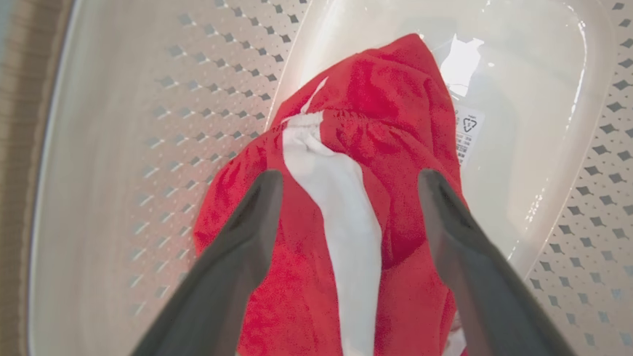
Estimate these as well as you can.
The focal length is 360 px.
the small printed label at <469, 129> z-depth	208 millimeters
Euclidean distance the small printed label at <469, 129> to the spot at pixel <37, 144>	204 millimeters
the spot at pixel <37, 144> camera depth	121 millimeters
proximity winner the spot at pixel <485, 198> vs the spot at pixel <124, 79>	the spot at pixel <124, 79>
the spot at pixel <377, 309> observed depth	150 millimeters
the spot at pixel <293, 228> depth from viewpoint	156 millimeters
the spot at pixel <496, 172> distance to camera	208 millimeters
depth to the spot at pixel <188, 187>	203 millimeters
